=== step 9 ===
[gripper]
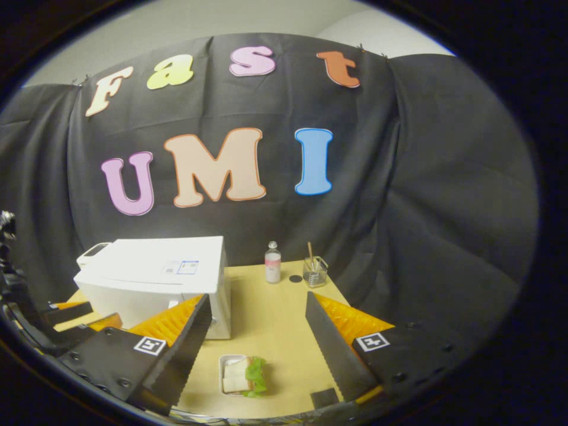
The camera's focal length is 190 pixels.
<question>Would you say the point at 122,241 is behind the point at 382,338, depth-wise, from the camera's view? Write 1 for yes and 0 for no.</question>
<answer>1</answer>
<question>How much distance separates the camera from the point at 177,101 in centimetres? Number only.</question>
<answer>53</answer>
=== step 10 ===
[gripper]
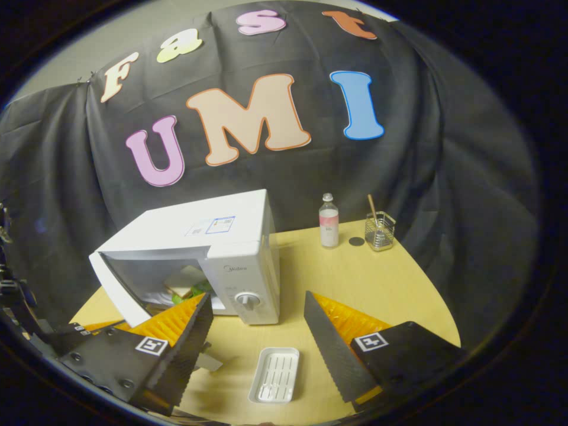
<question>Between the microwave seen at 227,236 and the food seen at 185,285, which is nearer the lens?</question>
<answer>microwave</answer>
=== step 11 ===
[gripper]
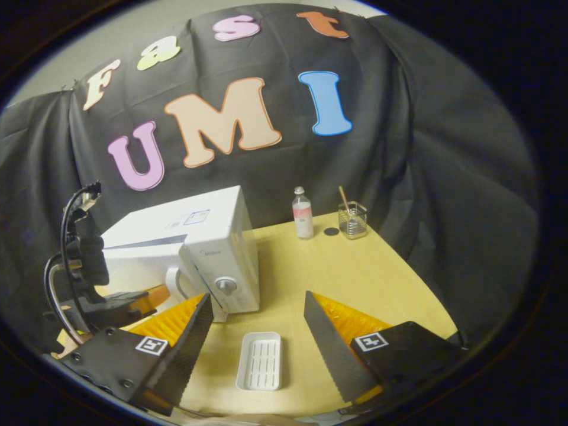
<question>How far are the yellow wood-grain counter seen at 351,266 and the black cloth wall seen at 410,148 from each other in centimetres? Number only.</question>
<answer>62</answer>
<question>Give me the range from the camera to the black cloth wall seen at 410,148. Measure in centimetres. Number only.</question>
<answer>63</answer>
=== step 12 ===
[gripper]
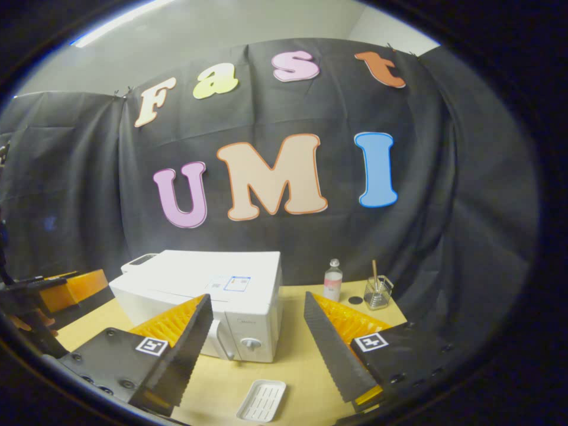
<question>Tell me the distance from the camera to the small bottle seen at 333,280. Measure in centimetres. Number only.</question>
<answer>57</answer>
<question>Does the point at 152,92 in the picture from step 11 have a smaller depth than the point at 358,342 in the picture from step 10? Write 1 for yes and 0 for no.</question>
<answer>0</answer>
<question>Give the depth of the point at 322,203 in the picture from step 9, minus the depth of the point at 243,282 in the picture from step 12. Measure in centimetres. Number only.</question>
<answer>42</answer>
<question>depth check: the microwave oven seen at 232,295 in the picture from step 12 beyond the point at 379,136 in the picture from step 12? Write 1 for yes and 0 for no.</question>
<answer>0</answer>
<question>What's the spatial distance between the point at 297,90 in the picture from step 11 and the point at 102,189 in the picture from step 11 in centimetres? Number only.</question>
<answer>100</answer>
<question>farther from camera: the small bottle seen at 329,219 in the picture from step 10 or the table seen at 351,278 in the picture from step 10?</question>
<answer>small bottle</answer>
